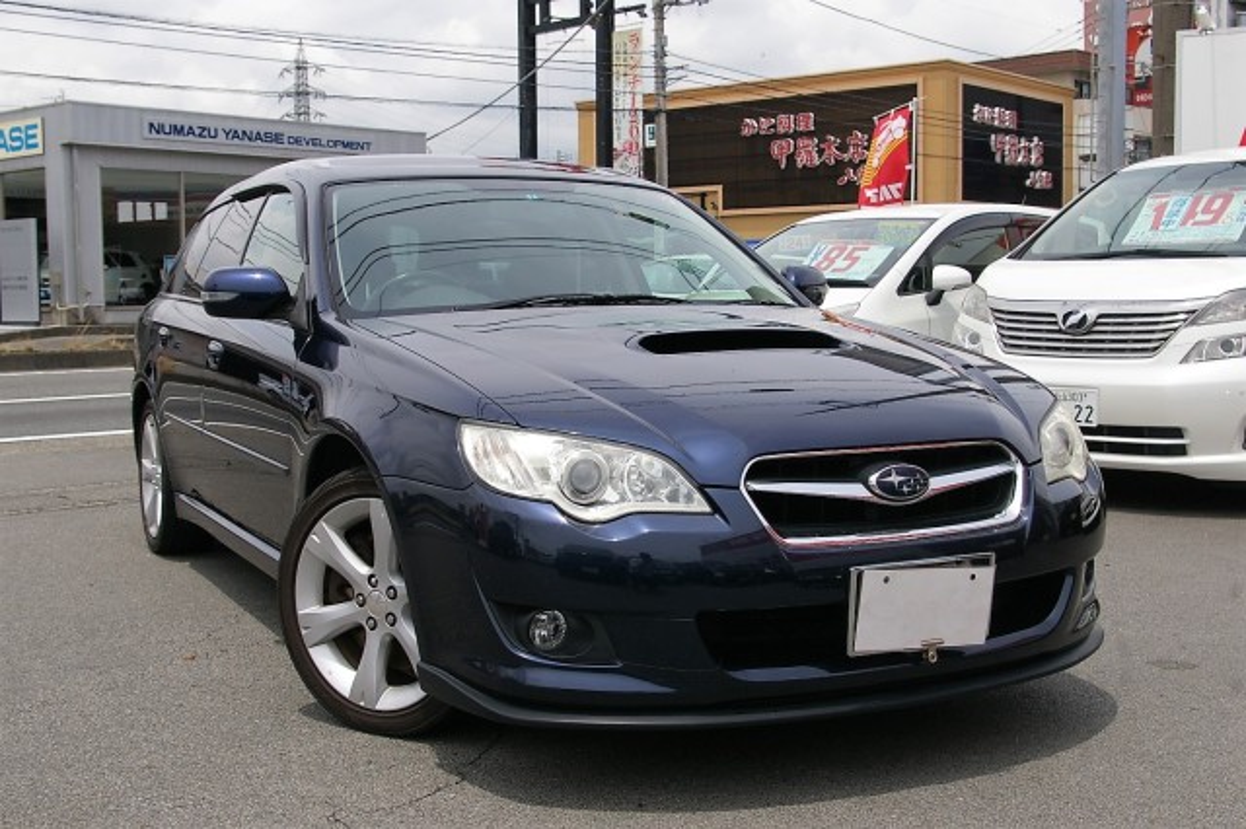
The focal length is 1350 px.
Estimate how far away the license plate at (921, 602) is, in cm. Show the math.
Endpoints: (849, 608), (991, 608)
True span ≈ 26.9 cm
Span in the image = 991 - 849 = 142 px
Distance = focal length × true span / span in the image = 1350 × 26.9 / 142 = 255.7 cm
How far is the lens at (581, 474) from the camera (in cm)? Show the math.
Endpoints: (583, 451), (583, 504)
True span ≈ 9.9 cm
Span in the image = 504 - 451 = 53 px
Distance = focal length × true span / span in the image = 1350 × 9.9 / 53 = 252.2 cm
